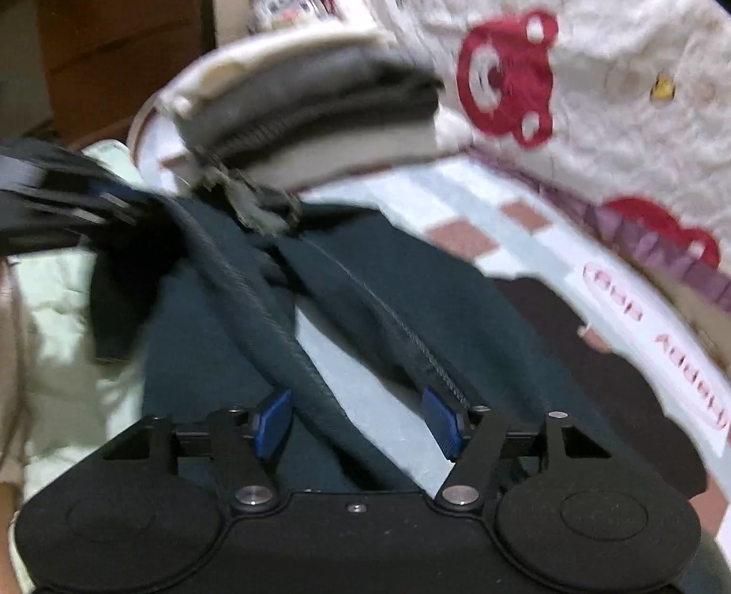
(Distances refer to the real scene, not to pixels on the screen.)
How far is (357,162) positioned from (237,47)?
22.5 cm

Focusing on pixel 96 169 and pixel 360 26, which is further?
pixel 360 26

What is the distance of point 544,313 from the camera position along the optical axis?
30.2 cm

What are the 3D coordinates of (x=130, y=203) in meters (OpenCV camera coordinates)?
(-0.132, -0.055, 0.160)

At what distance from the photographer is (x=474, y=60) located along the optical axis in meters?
0.472

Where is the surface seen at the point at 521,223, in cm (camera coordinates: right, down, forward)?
(20.1, -9.6, 41.1)

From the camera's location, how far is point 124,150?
473 millimetres

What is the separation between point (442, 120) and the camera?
0.503 metres

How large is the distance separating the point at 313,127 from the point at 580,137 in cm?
35.8

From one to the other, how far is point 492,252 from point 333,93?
274mm

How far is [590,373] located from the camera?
0.841 ft

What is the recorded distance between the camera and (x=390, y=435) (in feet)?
0.694

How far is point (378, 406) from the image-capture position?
227 millimetres

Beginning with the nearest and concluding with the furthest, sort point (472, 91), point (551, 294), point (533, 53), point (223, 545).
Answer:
point (223, 545) → point (551, 294) → point (533, 53) → point (472, 91)

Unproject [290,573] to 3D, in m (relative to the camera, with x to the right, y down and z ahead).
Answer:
(-0.010, 0.039, 0.037)

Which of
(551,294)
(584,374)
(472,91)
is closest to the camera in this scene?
(584,374)

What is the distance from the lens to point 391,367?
234 mm

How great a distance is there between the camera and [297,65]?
338mm

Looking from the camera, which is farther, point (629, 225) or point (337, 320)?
point (629, 225)

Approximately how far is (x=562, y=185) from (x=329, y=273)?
389 millimetres

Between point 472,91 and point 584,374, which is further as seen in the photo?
point 472,91

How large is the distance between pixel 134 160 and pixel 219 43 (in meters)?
0.472

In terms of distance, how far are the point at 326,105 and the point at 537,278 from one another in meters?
0.306
